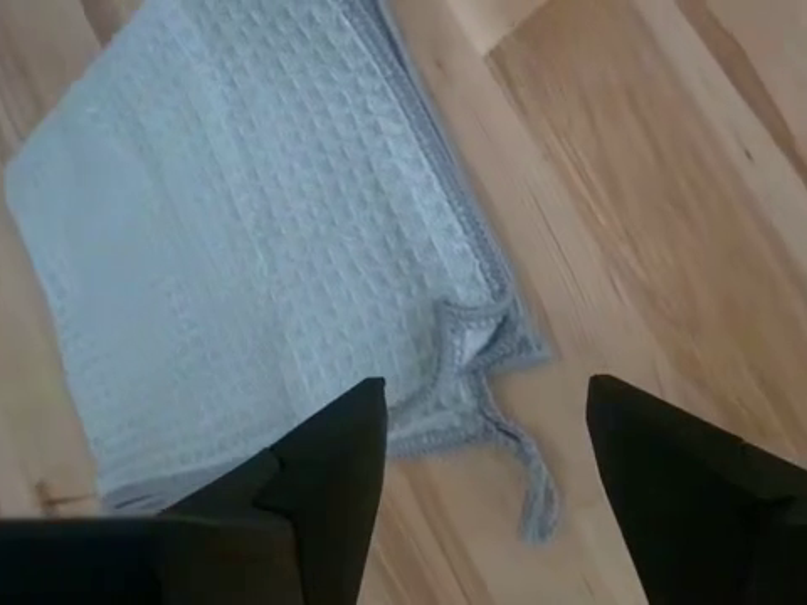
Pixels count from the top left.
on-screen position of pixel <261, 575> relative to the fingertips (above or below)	below
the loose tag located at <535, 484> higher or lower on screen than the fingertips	lower
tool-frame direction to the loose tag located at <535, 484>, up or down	down
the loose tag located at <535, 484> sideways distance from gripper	right by 0.6 inches
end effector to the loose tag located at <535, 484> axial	0.7 inches
